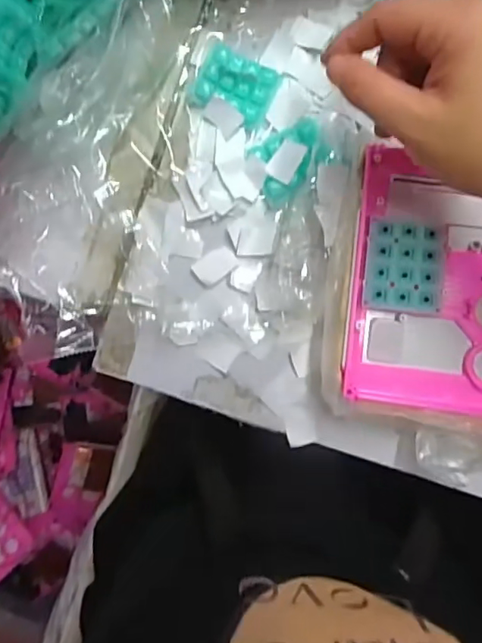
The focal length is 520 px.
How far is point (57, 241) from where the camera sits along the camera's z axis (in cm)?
37.2

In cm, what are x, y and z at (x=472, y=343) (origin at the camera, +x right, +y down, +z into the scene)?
(15.1, 1.3, 33.8)

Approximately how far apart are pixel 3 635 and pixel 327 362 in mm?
883

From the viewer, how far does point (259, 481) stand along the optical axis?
1.503 ft

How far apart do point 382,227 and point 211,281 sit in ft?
0.415

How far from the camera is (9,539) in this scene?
0.924 metres

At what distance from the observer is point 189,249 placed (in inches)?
14.99

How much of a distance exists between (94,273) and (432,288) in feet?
0.761

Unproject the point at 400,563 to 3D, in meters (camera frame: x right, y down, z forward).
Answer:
(0.110, 0.161, 0.384)

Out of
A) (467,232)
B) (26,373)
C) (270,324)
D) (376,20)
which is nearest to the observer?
(376,20)

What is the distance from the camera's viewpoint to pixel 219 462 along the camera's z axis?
435 millimetres

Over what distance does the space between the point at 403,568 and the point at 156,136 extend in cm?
34.6

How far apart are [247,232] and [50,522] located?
0.776 metres

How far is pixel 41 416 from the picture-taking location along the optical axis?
1031mm

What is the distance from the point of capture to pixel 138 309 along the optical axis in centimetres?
38.3

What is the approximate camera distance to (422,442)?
0.344 metres

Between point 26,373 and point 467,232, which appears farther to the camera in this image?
point 26,373

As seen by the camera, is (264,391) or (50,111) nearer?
(50,111)

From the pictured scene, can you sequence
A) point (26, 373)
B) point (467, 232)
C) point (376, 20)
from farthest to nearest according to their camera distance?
point (26, 373)
point (467, 232)
point (376, 20)

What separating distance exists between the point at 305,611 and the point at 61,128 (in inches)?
12.25

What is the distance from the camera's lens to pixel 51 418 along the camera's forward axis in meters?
1.042

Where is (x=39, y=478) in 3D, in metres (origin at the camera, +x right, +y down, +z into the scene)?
(-0.355, 0.270, 1.011)
